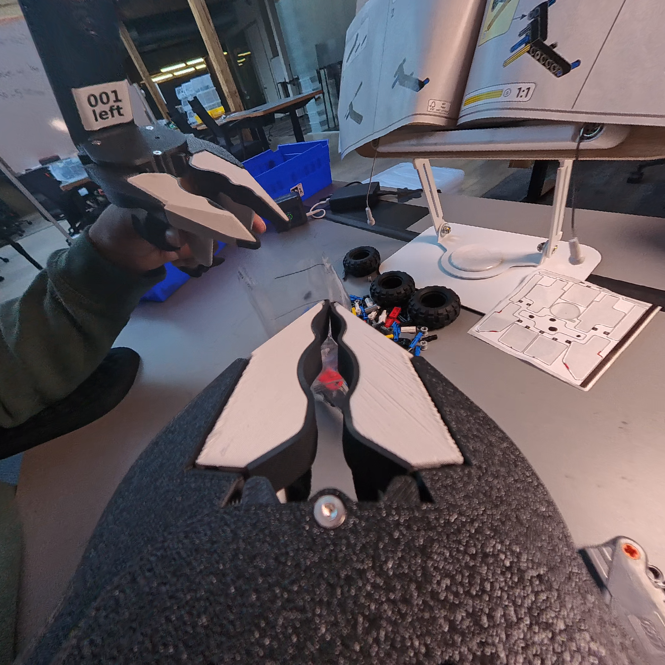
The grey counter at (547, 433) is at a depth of 209 mm.
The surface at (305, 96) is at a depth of 2846 mm.
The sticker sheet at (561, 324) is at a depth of 271 mm.
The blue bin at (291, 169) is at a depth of 663 mm.
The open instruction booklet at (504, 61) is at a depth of 196 mm.
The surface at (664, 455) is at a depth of 184 mm.
